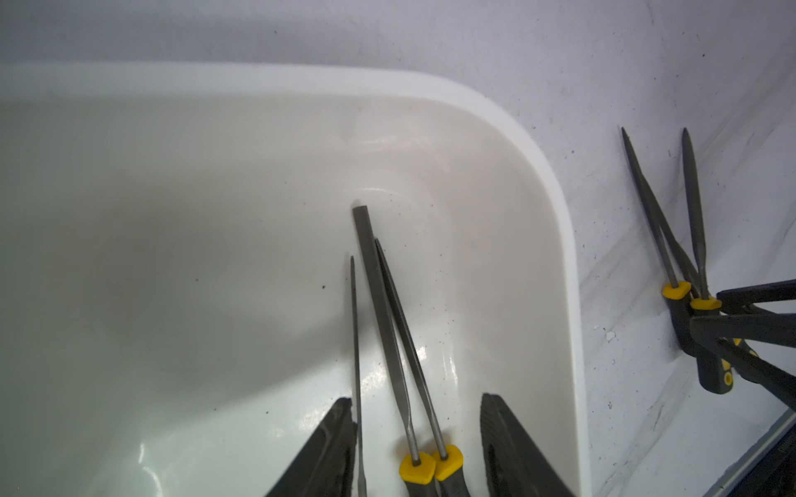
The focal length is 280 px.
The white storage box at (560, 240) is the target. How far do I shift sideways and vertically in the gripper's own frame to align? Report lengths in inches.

right 1.8 inches / up 2.0 inches

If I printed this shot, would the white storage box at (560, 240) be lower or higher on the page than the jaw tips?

higher

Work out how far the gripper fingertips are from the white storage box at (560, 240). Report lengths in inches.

2.8 inches

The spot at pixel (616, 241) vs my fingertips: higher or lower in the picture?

higher

